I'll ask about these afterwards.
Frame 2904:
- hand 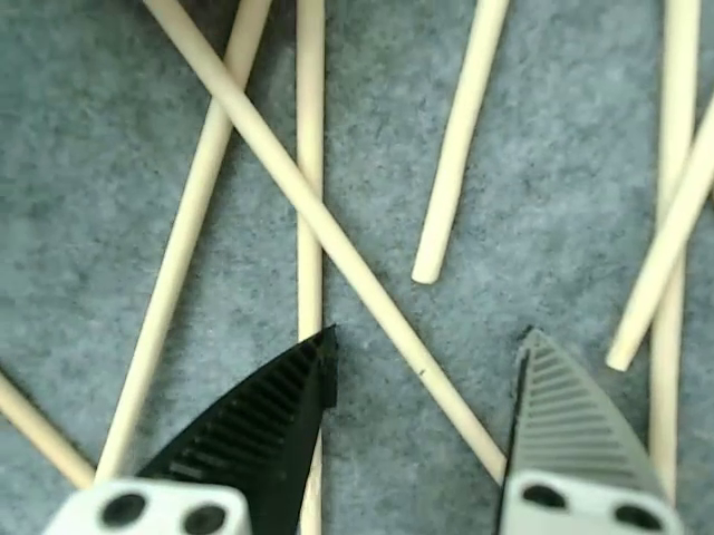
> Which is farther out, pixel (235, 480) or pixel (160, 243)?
pixel (160, 243)
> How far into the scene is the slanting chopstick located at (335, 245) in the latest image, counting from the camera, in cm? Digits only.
11.8
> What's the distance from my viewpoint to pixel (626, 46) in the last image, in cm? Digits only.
10.5
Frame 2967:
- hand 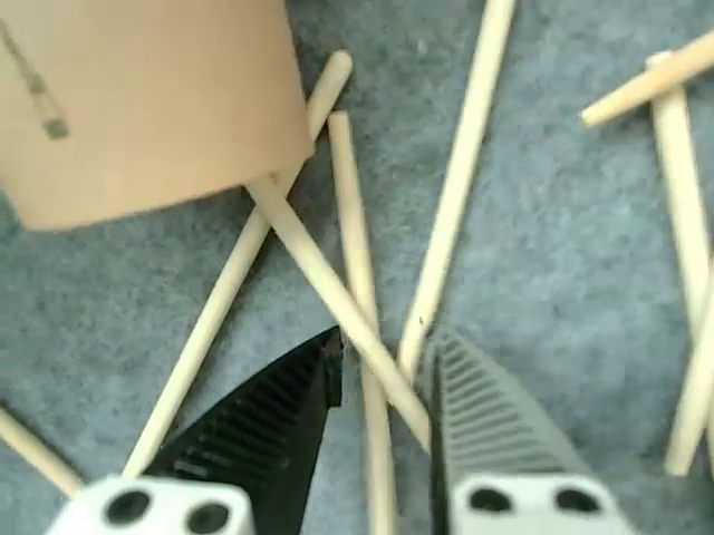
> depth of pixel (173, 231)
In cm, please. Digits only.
11.8
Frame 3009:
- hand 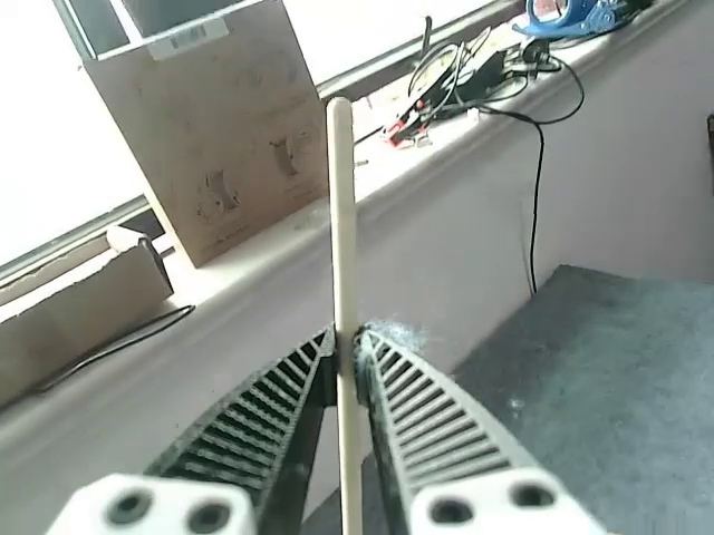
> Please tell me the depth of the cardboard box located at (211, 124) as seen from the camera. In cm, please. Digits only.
45.0
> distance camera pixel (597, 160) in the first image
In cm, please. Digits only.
11.2
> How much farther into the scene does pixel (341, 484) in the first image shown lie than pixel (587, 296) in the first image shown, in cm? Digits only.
2.3
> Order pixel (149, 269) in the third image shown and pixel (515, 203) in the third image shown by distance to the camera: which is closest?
pixel (149, 269) in the third image shown
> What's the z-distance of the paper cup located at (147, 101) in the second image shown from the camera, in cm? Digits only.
7.2
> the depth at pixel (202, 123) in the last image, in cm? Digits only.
44.6
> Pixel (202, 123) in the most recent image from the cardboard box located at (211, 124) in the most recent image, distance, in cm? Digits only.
0.8
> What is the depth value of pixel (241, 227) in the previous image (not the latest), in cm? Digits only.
11.6
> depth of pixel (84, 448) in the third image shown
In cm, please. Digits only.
38.4
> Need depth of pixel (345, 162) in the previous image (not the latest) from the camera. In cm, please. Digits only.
10.9
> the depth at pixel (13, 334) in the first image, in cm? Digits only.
13.8
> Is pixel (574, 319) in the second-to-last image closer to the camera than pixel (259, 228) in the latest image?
yes
